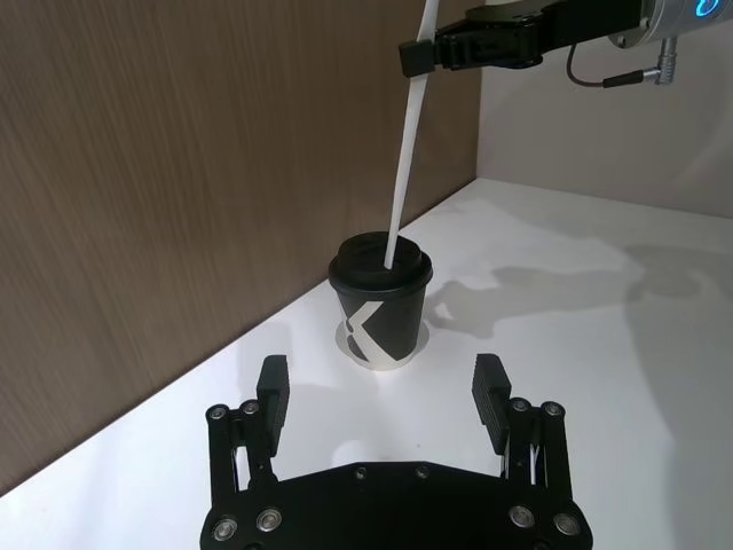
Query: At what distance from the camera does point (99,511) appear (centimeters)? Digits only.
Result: 31.4
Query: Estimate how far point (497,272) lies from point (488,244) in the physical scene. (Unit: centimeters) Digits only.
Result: 7.9
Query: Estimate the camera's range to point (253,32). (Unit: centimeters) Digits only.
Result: 39.5
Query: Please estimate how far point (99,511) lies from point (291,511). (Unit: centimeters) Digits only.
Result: 27.5
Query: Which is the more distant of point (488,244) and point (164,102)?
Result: point (488,244)
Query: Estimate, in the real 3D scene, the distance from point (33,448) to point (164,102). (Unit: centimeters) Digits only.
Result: 28.3
